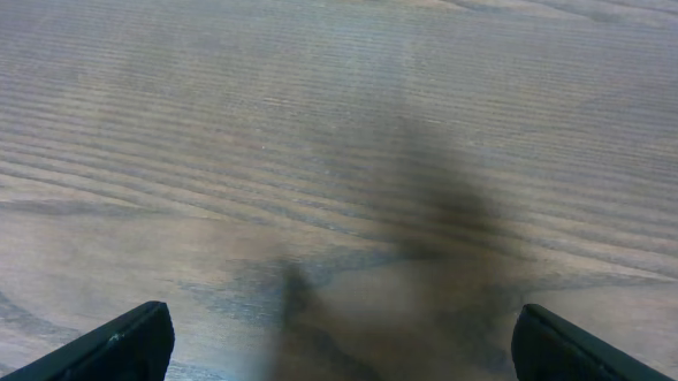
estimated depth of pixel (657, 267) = 18 cm
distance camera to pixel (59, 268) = 18 cm
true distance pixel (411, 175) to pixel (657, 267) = 13 cm
